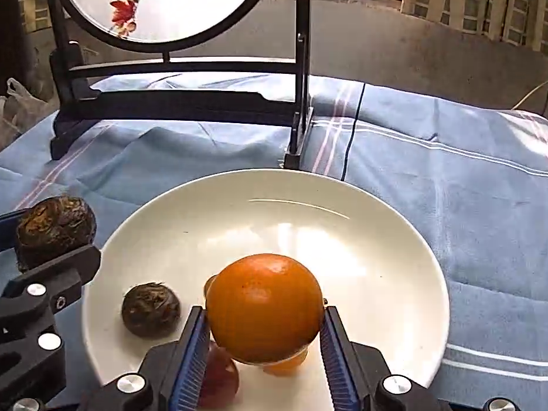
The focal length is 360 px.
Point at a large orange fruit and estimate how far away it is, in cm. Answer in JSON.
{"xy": [264, 306], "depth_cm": 10.2}
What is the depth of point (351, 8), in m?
0.885
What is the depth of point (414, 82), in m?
0.966
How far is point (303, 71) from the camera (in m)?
0.368
